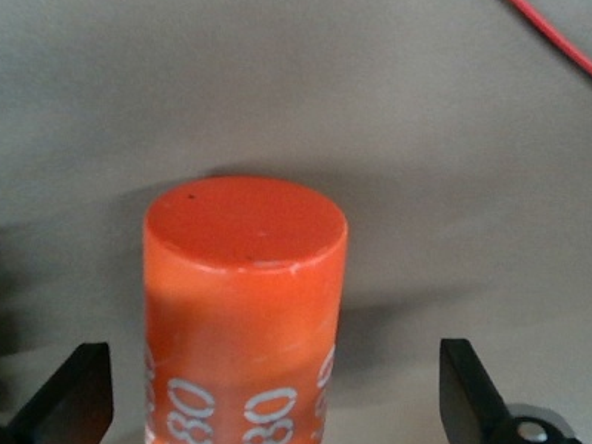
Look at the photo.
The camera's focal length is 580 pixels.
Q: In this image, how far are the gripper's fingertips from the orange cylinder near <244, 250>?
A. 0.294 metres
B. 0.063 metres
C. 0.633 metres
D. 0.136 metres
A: B
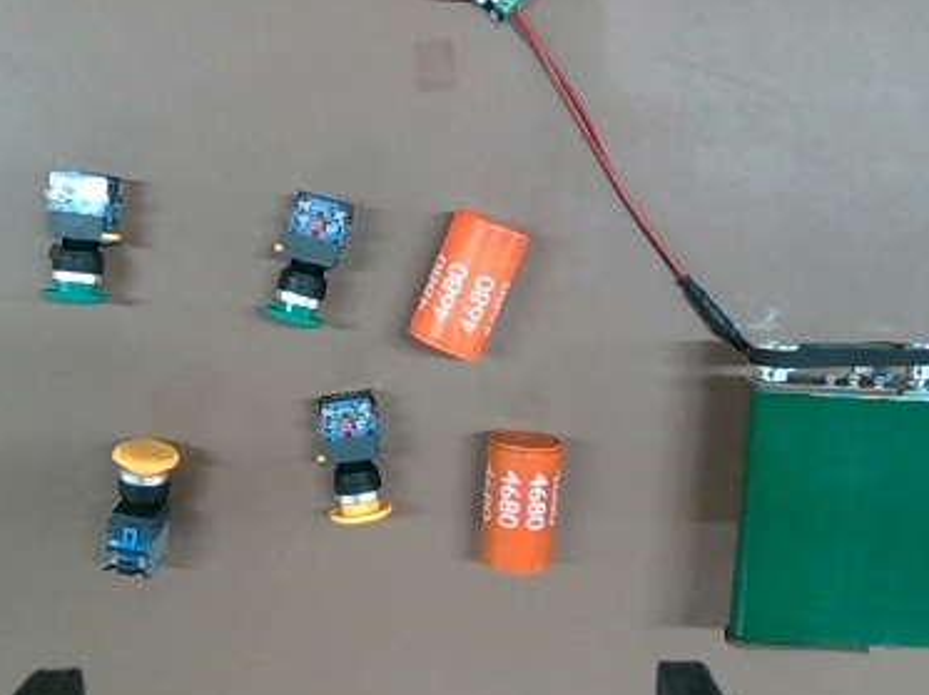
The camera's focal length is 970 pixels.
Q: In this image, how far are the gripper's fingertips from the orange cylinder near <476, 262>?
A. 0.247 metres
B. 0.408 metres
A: B
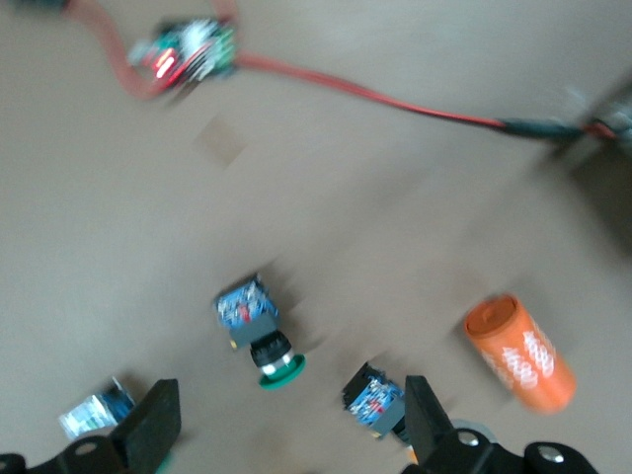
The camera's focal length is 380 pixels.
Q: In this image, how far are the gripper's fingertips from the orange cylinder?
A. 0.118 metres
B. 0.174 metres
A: B
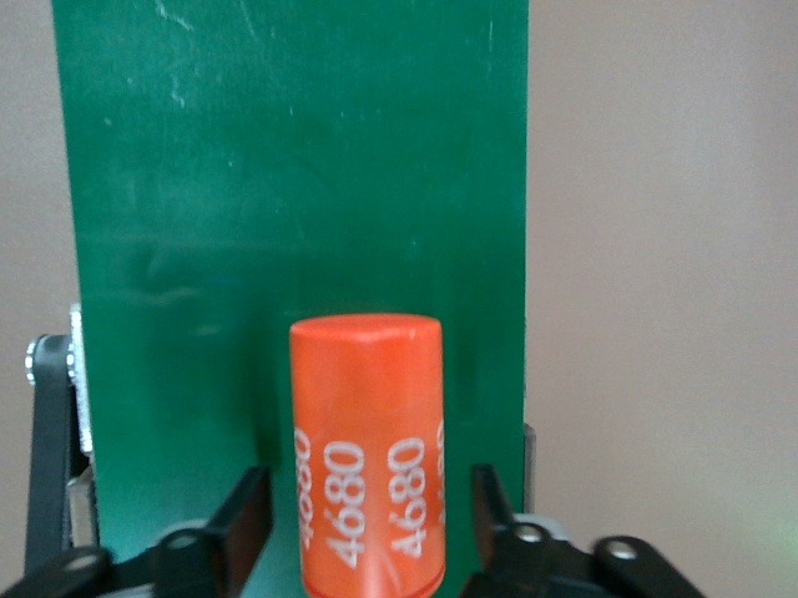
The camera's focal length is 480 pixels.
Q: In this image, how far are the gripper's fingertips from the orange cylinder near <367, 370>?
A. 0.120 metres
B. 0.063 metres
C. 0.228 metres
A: B
